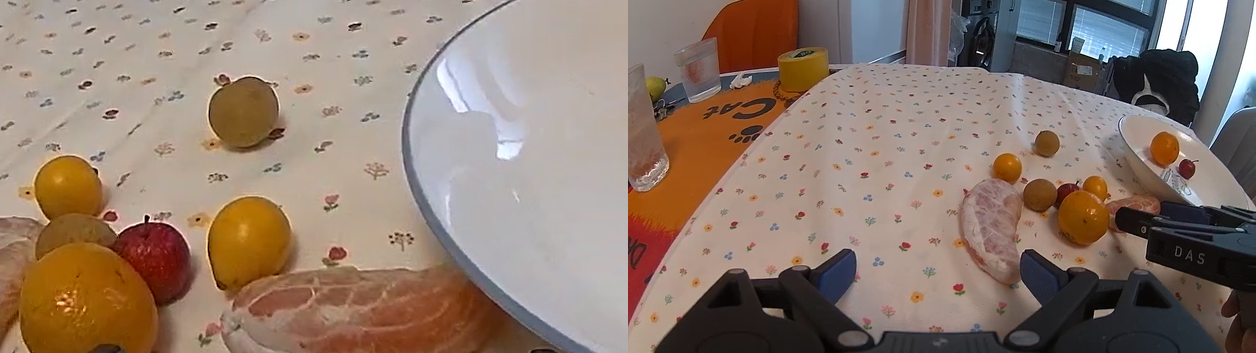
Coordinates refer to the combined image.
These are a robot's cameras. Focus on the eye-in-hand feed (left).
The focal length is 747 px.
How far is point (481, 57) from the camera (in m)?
0.236
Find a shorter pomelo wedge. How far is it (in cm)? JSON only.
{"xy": [359, 324], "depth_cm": 17.2}
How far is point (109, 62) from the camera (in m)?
0.373
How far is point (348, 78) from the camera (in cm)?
30.9
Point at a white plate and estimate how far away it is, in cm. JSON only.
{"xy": [581, 278], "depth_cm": 18.5}
